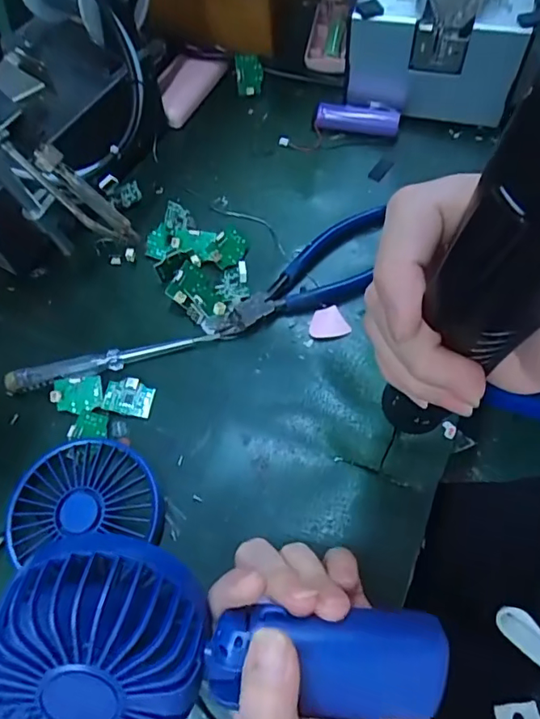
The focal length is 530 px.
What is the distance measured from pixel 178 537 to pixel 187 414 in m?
0.075

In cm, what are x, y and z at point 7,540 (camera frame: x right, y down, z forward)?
(-14.8, 10.2, 29.3)

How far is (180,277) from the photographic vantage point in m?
0.358

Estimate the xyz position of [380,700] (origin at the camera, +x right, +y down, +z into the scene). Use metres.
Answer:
(0.045, 0.140, 0.216)

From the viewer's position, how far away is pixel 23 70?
1.134ft

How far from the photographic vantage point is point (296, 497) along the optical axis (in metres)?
0.308

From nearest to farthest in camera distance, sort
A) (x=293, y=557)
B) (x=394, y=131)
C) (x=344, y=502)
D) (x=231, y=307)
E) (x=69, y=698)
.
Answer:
(x=69, y=698) < (x=293, y=557) < (x=344, y=502) < (x=231, y=307) < (x=394, y=131)

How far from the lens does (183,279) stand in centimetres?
35.8

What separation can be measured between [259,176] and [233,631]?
12.86 inches

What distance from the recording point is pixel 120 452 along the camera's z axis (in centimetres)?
31.2

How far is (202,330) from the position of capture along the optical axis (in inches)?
14.13

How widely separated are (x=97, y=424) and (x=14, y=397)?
63 millimetres

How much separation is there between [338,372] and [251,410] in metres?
0.061

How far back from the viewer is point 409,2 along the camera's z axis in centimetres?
37.0

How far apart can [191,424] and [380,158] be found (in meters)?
0.259

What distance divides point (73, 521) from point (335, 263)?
240 millimetres

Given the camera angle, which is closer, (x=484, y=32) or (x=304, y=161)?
(x=484, y=32)

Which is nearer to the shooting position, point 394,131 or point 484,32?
point 484,32

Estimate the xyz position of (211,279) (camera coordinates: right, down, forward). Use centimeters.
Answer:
(-4.2, -5.6, 37.2)

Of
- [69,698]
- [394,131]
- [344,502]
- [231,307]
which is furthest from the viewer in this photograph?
[394,131]

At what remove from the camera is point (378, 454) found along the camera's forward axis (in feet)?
1.023

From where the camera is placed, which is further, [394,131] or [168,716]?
[394,131]

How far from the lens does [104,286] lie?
384mm
